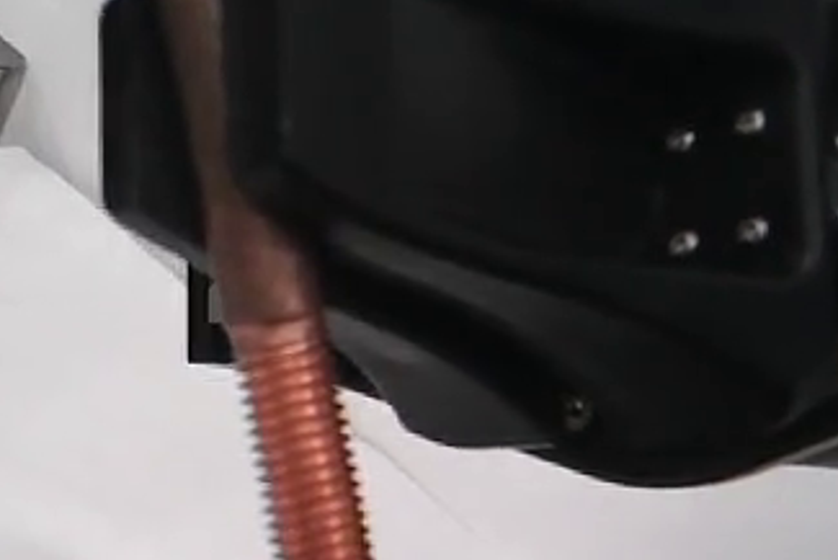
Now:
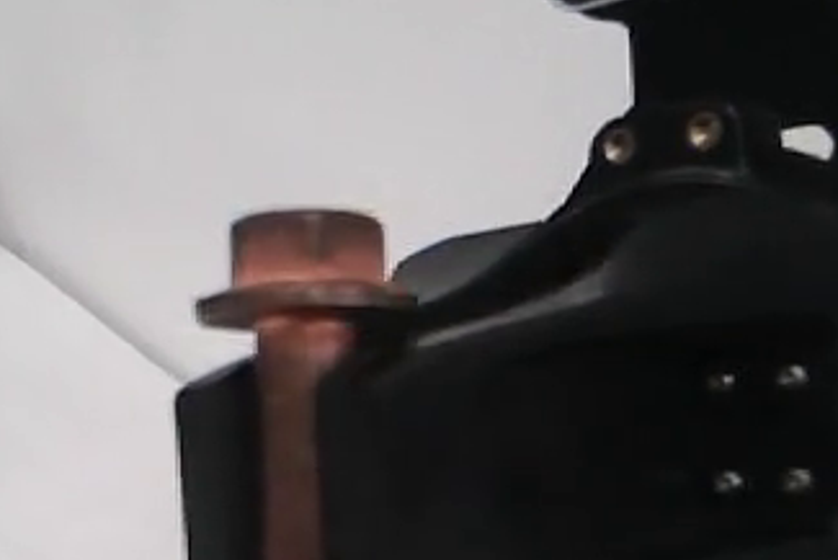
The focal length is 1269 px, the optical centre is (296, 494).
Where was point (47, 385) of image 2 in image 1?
[86, 311]
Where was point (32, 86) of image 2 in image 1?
[82, 4]
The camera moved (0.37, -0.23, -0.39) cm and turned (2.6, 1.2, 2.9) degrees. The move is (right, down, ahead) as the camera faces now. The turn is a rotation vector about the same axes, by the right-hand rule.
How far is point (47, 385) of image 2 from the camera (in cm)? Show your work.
Same point in image 1: (86, 311)
Lens distortion: small
With the camera's turn undone = (86, 311) rotated by (-2.6, -1.2, -2.9) degrees = (52, 380)
Disparity in x = 52 - 47 = 5 px, too small to triangulate
Depth ≈ 73.5 cm
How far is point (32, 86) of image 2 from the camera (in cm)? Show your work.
Same point in image 1: (82, 4)
Lens distortion: small
With the camera's turn undone = (82, 4) rotated by (-2.6, -1.2, -2.9) degrees = (35, 79)
Disparity in y = 79 - 86 = -7 px, too small to triangulate
Depth ≈ 79.6 cm
